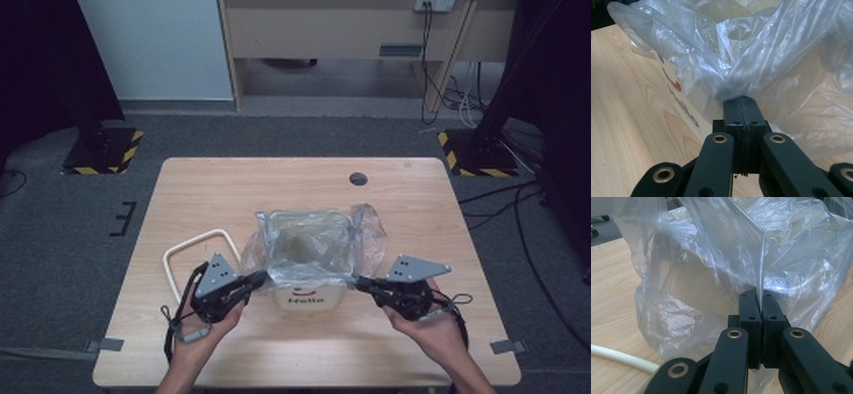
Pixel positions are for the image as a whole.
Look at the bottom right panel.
Q: Does the bag located at (706, 258) appear deeper in the image than the point at (629, 335)? (yes/no)
A: no
Q: Does the point at (606, 233) appear deeper in the image than the point at (613, 260)? (yes/no)
A: yes
Q: Does the point at (727, 359) appear deeper in the image than the point at (611, 332)? (yes/no)
A: no
Q: Does the point at (754, 278) appear deeper in the image than the point at (819, 375)? (yes/no)
A: yes
Q: Tell me the distance between the bag located at (706, 258) and the point at (819, 375). Answer in cm. Leave out the unit.
A: 10.3
